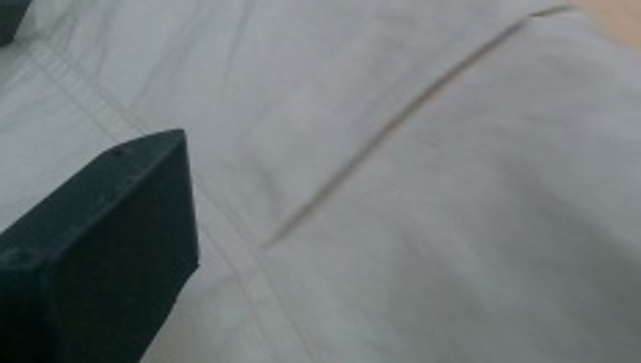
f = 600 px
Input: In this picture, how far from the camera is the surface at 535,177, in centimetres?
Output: 16.3
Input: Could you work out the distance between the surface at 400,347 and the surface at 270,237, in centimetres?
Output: 4.5
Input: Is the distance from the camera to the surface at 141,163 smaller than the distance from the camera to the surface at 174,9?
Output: Yes.
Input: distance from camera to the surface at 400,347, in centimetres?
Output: 15.0
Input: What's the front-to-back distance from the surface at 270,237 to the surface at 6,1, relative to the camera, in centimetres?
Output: 2.7
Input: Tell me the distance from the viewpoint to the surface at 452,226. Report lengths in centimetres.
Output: 16.1
